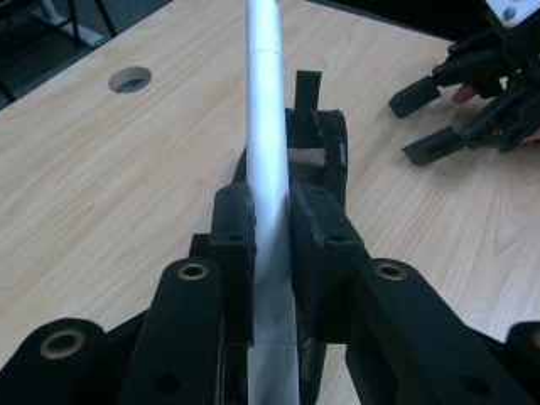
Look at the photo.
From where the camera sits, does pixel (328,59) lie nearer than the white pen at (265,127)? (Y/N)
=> N
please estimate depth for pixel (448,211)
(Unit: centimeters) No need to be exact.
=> 30 cm
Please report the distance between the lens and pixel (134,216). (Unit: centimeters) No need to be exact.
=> 29 cm
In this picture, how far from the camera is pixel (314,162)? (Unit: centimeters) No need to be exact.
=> 32 cm
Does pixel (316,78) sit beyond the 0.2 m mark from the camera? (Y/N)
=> Y
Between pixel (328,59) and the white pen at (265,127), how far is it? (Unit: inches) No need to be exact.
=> 13 in
